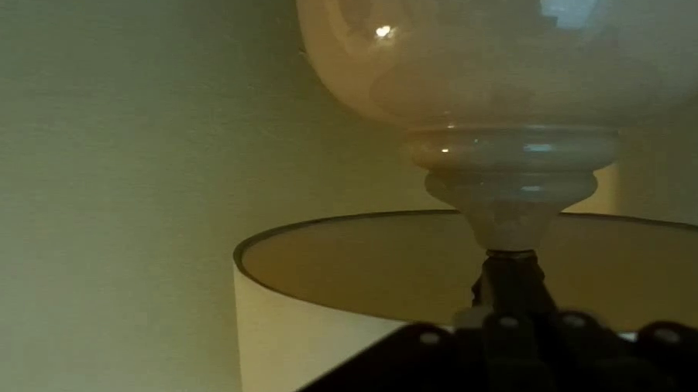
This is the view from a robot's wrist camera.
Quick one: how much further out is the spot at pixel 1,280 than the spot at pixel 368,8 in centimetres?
24.6

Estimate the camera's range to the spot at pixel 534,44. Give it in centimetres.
22.5

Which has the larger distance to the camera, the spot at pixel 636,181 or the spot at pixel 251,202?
spot at pixel 251,202

